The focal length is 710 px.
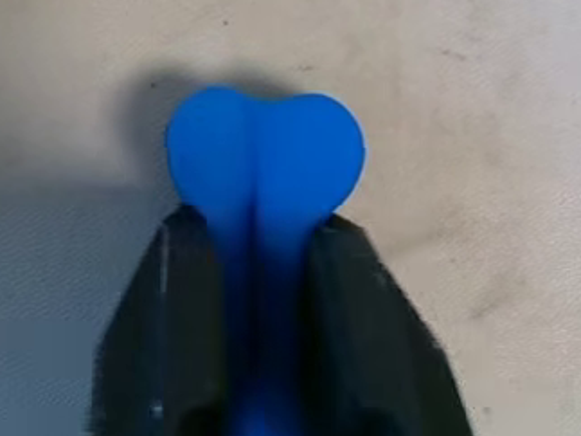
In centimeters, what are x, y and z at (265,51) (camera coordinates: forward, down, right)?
(11.8, -2.8, -0.4)

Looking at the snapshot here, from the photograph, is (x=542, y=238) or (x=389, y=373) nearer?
(x=389, y=373)

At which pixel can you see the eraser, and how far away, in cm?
(265, 164), 10.5 cm

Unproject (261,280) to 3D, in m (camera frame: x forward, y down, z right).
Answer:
(0.106, 0.009, -0.005)

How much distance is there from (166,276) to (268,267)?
0.018 m

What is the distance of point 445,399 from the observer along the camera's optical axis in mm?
85

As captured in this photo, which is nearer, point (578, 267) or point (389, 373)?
point (389, 373)

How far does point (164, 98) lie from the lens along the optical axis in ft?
0.381

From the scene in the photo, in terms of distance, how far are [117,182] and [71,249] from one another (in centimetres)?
1.4

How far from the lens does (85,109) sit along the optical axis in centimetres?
11.5

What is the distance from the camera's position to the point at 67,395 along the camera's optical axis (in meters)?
0.119

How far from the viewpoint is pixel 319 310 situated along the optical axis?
96mm

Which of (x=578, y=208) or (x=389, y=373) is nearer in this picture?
(x=389, y=373)

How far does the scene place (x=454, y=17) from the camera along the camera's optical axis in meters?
0.121

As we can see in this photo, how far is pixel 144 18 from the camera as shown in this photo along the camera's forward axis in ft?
0.375

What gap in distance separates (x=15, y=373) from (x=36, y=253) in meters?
0.021

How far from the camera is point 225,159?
10.5cm

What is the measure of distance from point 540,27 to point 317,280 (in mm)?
61
